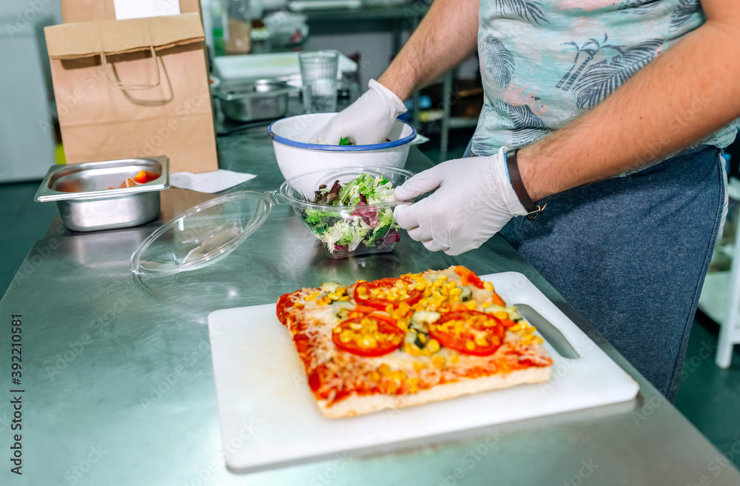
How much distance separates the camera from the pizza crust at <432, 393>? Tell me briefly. Roughly 728 millimeters.
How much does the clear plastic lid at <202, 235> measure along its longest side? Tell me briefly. Best guess, 195 millimeters.
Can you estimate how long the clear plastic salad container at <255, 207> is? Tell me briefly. Best guess, 356 millimeters.
